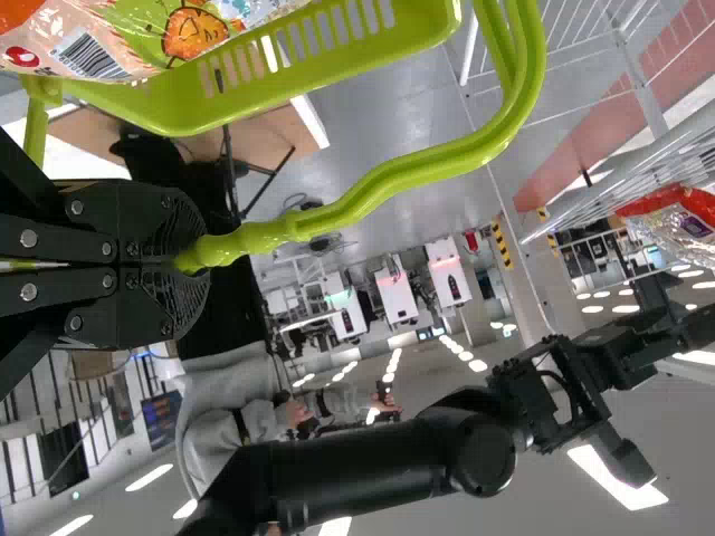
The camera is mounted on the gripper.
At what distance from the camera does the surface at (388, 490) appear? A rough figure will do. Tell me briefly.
The surface at (388, 490) is at a depth of 41 centimeters.
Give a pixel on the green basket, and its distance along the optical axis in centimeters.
(324, 61), 38 centimeters
